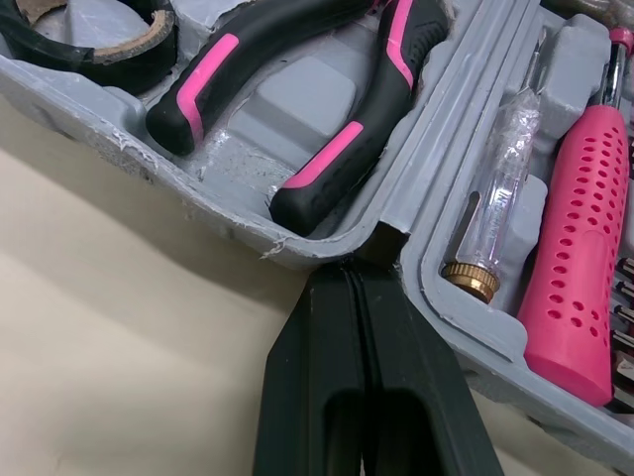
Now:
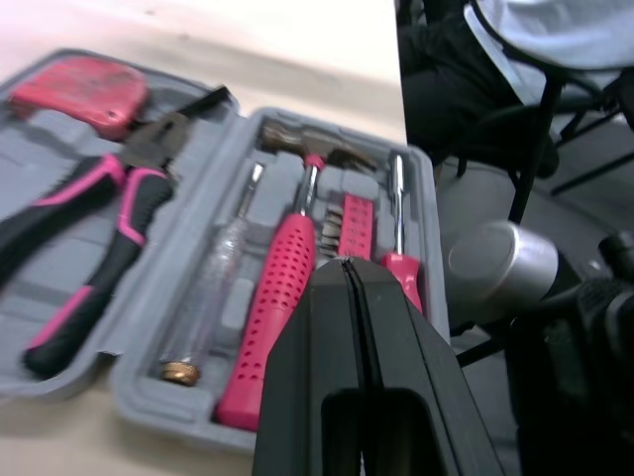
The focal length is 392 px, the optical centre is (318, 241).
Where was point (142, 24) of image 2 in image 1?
out of view
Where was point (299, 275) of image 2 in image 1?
[621, 193]
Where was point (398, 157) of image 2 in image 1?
out of view
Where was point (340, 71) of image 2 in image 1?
out of view
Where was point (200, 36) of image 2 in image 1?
out of view
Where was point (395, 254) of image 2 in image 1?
out of view
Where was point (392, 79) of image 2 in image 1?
out of view
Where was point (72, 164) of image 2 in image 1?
out of view
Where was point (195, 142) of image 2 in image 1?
out of view
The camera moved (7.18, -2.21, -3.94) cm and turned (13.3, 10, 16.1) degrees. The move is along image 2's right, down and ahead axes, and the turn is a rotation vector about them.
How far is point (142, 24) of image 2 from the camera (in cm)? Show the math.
Same point in image 1: out of view, so can't triangulate
Depth ≈ 32.0 cm
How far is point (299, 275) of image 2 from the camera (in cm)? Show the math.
Same point in image 1: (621, 193)
Lens distortion: small
With the camera's turn undone = (621, 193) rotated by (-13.3, -10, -16.1) degrees = (510, 220)
Shift in x = 510 - 299 = 211 px
Pixels from centre = 510 - 318 = 192 px
Depth = (focal length * move right - pixels from centre * move ahead) / shift = (392 * 7.18 - 192 * (-3.94)) / 211 = (2814.56 - (-756.48)) / 211 = 3571.04 / 211 = 16.9 cm
